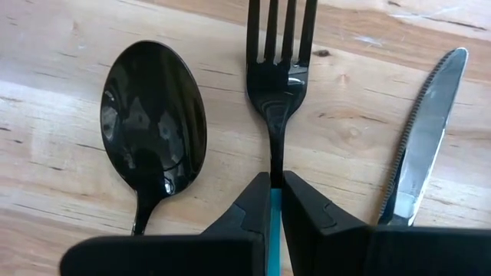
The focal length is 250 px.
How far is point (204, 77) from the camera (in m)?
0.103
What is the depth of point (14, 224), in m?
0.112
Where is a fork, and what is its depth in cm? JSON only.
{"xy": [277, 80], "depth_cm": 9.8}
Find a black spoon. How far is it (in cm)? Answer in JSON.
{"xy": [152, 110], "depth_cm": 8.4}
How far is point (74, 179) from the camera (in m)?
0.109
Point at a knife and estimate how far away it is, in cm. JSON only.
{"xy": [423, 133], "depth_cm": 10.6}
